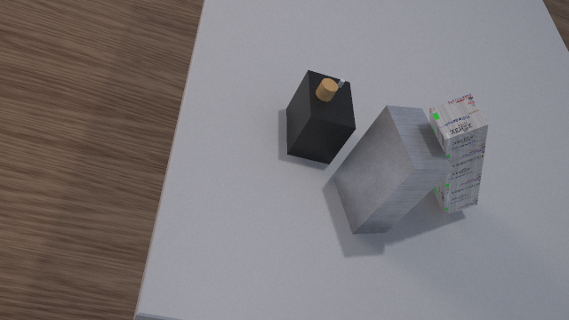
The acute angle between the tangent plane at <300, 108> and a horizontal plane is 90 degrees.
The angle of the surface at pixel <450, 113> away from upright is 52 degrees.
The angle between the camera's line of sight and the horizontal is 47 degrees.
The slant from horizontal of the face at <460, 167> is 90 degrees.
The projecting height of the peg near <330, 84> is 1.8cm.
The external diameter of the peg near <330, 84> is 2.1cm.
